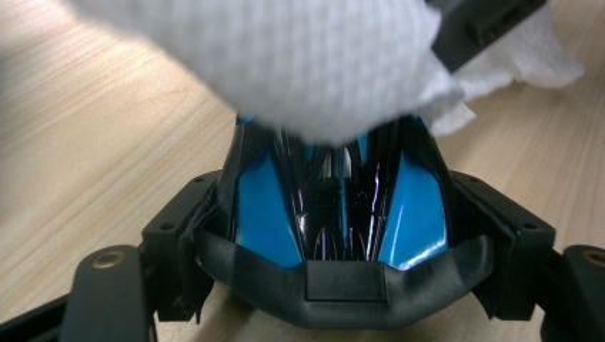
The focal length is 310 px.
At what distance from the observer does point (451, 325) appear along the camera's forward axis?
0.091 metres

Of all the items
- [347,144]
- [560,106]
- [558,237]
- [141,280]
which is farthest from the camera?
[560,106]

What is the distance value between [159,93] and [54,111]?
4.4 centimetres

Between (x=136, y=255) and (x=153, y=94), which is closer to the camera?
(x=136, y=255)

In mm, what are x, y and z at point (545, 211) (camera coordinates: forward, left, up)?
(110, -87, -14)

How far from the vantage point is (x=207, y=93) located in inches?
5.40

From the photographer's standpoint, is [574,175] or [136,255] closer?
[136,255]

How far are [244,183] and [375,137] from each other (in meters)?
0.036

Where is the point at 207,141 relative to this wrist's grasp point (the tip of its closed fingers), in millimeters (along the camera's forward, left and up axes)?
(11, 48, 19)

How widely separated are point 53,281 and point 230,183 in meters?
0.072

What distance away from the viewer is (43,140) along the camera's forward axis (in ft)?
0.407

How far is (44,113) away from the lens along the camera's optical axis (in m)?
0.131

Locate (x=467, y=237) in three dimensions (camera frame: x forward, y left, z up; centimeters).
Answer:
(7.5, -4.0, -1.6)

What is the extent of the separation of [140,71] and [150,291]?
0.388ft

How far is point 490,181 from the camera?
11.6 centimetres

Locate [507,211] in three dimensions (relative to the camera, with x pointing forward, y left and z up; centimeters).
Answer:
(6.7, -4.4, -0.9)

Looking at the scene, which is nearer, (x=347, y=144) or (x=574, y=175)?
(x=347, y=144)

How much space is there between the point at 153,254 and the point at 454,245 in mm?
64

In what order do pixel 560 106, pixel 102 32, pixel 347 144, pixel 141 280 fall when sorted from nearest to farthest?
pixel 141 280, pixel 347 144, pixel 560 106, pixel 102 32

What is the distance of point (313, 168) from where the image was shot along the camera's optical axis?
0.253 ft

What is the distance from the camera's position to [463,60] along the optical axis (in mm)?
97

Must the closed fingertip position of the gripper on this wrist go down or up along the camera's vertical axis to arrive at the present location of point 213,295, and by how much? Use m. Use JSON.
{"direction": "down", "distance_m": 0.031}

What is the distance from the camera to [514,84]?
5.56 inches

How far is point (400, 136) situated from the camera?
0.082 meters

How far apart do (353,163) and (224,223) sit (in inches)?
1.33

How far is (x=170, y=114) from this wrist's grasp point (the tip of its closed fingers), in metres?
0.075

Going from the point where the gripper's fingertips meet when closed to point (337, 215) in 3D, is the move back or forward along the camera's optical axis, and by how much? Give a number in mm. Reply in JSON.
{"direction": "back", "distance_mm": 42}
